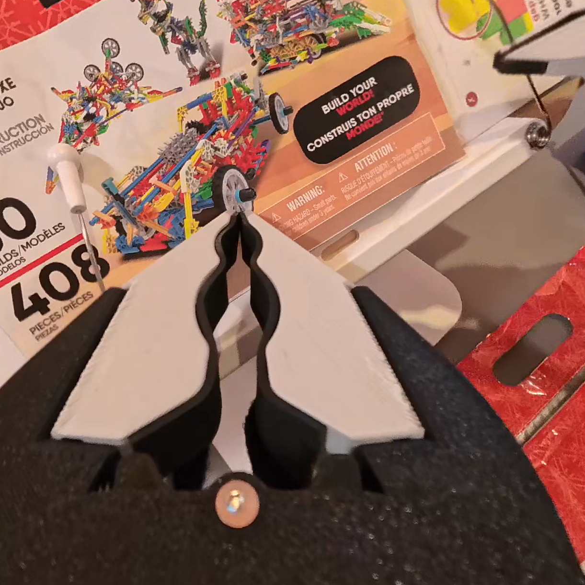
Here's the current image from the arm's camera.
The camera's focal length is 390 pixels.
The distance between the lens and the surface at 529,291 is 34 centimetres.
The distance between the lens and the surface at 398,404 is 7 centimetres.
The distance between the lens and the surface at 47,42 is 11 centimetres.
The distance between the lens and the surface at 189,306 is 9 centimetres.
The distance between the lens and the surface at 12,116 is 11 centimetres.
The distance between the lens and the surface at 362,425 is 7 centimetres.
